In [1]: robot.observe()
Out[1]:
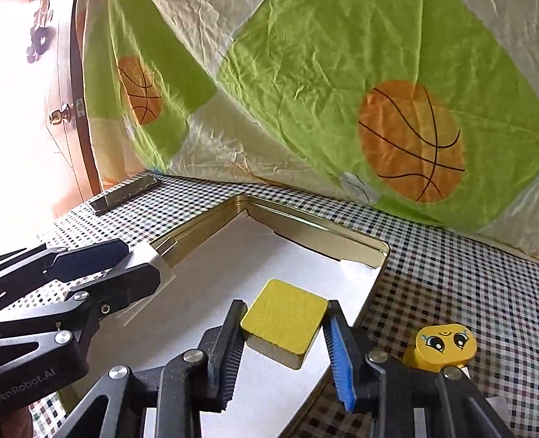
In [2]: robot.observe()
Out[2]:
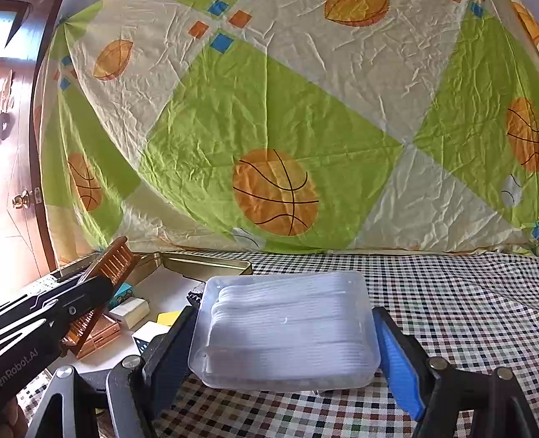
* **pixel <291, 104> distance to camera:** 41.5 cm
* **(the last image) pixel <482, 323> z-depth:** 21.2 cm
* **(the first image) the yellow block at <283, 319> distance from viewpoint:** 9.8 cm
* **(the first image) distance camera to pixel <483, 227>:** 27.8 cm
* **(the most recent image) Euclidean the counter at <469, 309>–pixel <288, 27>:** 54.6 cm
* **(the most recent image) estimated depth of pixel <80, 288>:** 12.3 cm
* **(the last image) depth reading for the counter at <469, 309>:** 24.8 cm
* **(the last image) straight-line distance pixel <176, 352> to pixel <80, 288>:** 9.2 cm
